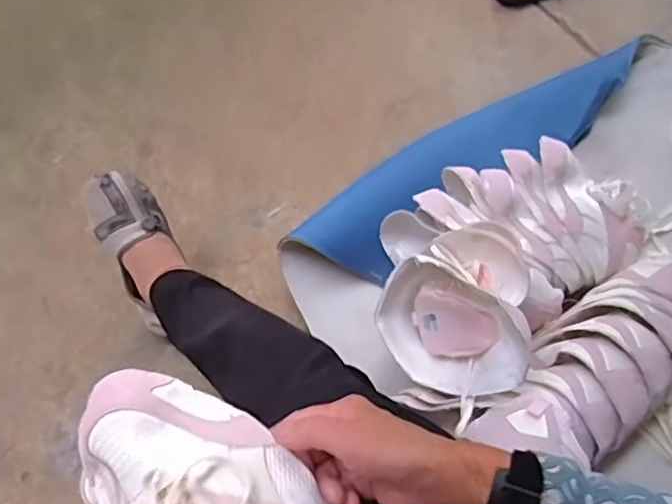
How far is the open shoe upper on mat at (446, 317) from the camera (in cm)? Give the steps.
Edge pixels: (380, 297), (523, 380)
Actual size ~ 18.5 cm
Apparent size = sqrt((523 - 380)**2 + (380 - 297)**2) = 165 px
Focal length ~ 620 px
Depth = focal length * actual size / apparent size = 620 * 18.5 / 165 = 69.5 cm
